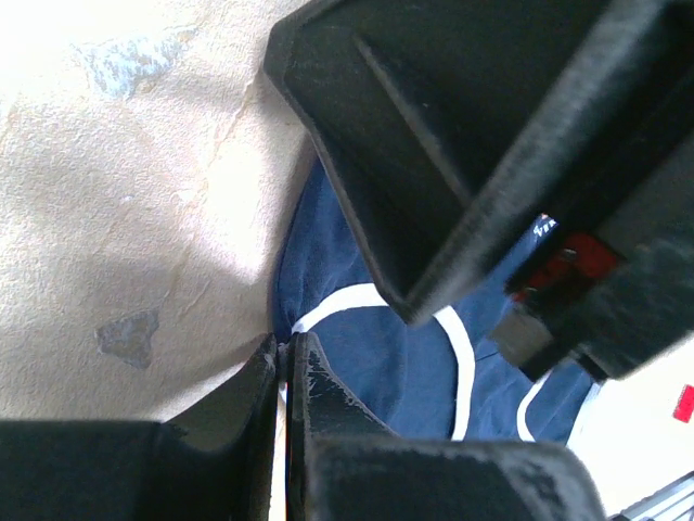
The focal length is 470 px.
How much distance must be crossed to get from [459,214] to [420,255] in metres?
0.010

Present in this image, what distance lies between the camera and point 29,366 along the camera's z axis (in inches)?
4.28

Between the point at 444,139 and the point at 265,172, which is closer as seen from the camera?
the point at 444,139

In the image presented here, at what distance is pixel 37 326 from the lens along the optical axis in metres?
0.108

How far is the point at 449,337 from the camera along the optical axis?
7.98 inches

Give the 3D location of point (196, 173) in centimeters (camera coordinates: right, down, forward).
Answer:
(-4.0, -2.3, 12.3)

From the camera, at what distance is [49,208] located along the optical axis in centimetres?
10.3

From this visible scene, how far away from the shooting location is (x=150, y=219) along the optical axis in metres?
0.118

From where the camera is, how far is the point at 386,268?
8.5cm

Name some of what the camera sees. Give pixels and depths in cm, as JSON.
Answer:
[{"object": "navy briefs", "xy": [395, 364], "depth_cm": 18.7}]

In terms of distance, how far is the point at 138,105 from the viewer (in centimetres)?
11.0

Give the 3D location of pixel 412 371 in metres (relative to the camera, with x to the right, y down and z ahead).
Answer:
(0.027, 0.046, 0.196)

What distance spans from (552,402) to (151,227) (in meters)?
0.254

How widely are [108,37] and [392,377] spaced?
14.8 cm

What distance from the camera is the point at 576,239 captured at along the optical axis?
0.077 meters

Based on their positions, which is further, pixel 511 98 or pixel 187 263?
pixel 187 263

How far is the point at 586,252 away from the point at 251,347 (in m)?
0.104

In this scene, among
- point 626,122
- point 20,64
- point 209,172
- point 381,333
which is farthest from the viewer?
point 381,333
